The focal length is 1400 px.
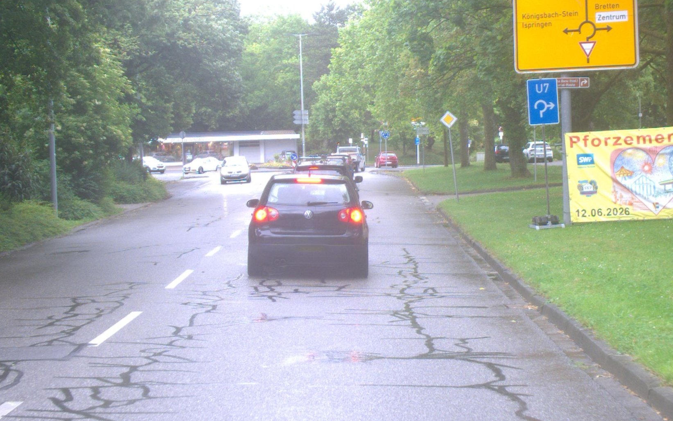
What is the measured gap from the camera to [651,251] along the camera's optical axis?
20.6 meters

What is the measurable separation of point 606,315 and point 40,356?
17.1 feet

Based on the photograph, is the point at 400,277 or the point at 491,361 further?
the point at 400,277

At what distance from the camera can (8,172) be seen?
3760cm

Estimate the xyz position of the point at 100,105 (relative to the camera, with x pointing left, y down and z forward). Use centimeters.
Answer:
(735, -327, 4385)

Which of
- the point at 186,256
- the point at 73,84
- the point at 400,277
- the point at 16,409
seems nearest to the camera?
the point at 16,409

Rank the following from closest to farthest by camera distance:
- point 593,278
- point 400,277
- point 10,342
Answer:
point 10,342
point 593,278
point 400,277

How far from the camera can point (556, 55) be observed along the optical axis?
91.3 ft

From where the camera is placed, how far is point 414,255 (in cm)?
2449

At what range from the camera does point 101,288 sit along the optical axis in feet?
61.6

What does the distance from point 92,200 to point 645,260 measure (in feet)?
86.8

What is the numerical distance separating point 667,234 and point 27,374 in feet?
47.0

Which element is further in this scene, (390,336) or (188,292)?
(188,292)

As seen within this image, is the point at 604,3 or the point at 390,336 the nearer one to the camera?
the point at 390,336

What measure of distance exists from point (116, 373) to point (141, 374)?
0.99 feet

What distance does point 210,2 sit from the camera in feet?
178

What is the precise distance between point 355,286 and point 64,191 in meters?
21.1

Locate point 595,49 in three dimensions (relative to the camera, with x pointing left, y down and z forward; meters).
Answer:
(-5.09, -3.13, 27.48)

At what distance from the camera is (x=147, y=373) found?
35.9ft

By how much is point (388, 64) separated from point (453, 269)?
5010cm

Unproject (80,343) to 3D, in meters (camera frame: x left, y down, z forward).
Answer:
(2.31, 1.19, 12.67)

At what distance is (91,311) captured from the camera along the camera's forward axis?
15.6 metres

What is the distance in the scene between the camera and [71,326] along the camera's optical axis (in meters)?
14.0
